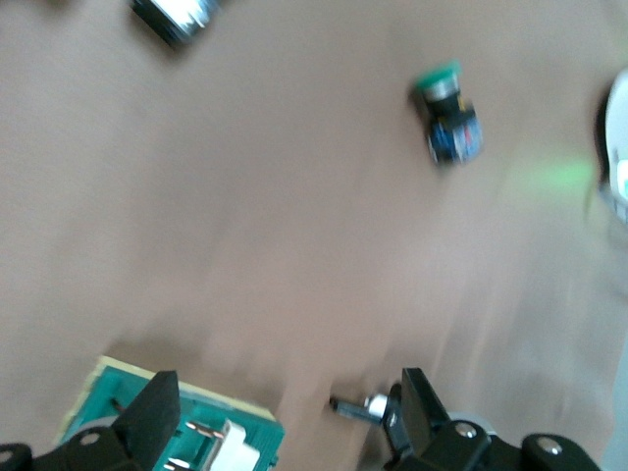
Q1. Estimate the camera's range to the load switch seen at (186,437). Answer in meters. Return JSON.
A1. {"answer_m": 0.205}

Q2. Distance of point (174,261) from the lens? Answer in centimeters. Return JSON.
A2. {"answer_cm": 23.0}

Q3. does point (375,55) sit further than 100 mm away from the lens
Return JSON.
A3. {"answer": true}

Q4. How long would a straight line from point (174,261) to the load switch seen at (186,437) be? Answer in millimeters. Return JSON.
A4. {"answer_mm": 99}

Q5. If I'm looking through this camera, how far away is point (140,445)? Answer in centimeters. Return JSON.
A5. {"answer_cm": 11.6}

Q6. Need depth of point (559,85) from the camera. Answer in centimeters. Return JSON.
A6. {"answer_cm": 43.1}

